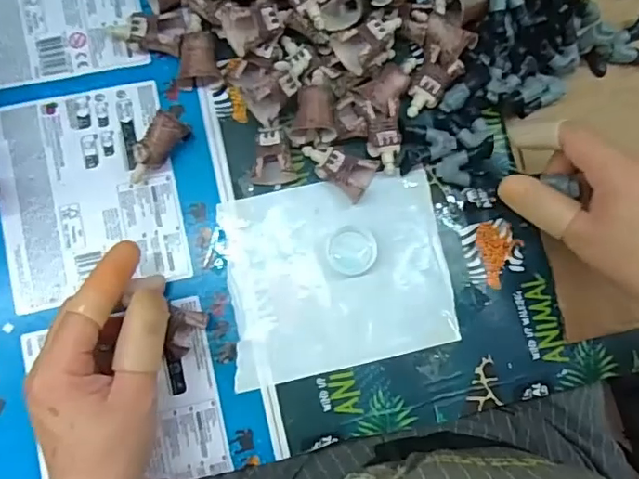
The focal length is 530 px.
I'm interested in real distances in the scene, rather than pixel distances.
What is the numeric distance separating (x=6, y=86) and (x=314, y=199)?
215mm

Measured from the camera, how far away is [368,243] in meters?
0.346

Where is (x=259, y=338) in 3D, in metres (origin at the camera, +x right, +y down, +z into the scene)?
(-0.038, 0.063, 0.343)

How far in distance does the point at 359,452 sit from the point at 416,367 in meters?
0.095

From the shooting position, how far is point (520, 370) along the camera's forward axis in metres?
0.343

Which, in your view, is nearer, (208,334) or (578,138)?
(578,138)

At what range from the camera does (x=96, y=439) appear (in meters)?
0.267

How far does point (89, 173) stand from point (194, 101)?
0.270 feet

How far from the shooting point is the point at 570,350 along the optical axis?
34.8 cm

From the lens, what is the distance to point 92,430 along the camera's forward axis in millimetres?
268

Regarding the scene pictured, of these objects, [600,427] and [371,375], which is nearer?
[371,375]

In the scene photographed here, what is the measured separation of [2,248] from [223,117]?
0.162 metres

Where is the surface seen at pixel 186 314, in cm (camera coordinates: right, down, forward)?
(-8.0, 4.5, 32.5)

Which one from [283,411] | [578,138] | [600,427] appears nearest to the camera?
[578,138]

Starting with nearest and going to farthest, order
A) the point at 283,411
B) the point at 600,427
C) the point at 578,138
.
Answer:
1. the point at 578,138
2. the point at 283,411
3. the point at 600,427

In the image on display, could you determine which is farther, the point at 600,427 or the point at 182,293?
the point at 600,427

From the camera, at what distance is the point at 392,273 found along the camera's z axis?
34.6 centimetres

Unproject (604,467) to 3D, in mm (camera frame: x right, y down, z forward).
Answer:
(235, 188, 427)

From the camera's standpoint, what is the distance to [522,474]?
0.876ft

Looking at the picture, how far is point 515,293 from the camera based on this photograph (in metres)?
0.354

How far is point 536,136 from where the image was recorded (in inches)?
12.43

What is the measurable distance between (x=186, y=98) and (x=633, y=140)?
1.020ft

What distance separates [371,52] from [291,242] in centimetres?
13.3
